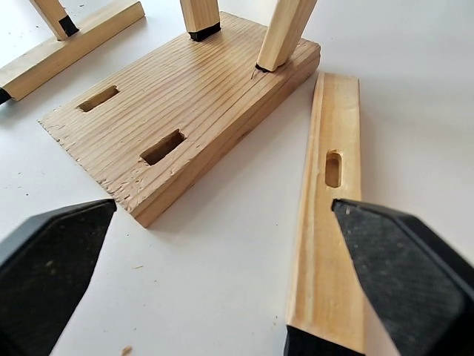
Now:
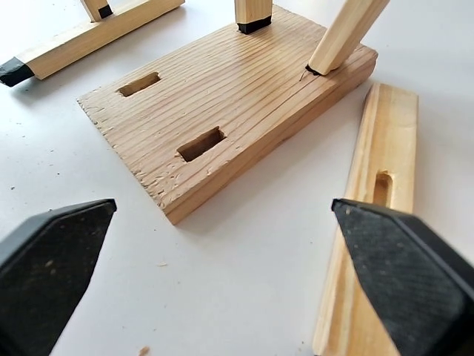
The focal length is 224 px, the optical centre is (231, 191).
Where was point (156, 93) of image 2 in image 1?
[116, 105]
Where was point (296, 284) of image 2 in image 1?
[266, 264]
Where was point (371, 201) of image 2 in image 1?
[323, 179]
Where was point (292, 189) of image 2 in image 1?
[256, 179]
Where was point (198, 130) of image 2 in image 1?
[159, 134]
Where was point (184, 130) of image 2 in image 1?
[145, 136]
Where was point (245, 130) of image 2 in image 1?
[204, 129]
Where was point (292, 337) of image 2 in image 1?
[267, 313]
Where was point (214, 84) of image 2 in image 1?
[171, 90]
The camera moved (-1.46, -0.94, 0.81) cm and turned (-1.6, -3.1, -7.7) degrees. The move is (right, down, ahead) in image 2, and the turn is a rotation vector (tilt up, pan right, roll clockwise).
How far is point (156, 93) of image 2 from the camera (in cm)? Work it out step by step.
Match in image 1: (116, 105)
Lens distortion: small
With the camera's turn undone = (116, 105) rotated by (1.6, 3.1, 7.7) degrees = (142, 86)
Disparity in x = 142 - 156 = -14 px
Pixels from centre = 142 - 231 = -89 px
Depth = (focal length · move right - pixels from centre · move ahead) / disparity = (224 · (-1.46) - (-89) · 0.81) / (-14) = (-327.04 - (-72.09)) / (-14) = -254.95 / (-14) = 18.2 cm
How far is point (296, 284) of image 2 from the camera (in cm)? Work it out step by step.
Match in image 1: (266, 264)
Lens distortion: small
With the camera's turn undone = (266, 264) rotated by (1.6, 3.1, 7.7) degrees = (268, 263)
Disparity in x = 268 - 296 = -28 px
Pixels from centre = 268 - 231 = 37 px
Depth = (focal length · move right - pixels from centre · move ahead) / disparity = (224 · (-1.46) - 37 · 0.81) / (-28) = (-327.04 - 29.97) / (-28) = -357.01 / (-28) = 12.8 cm
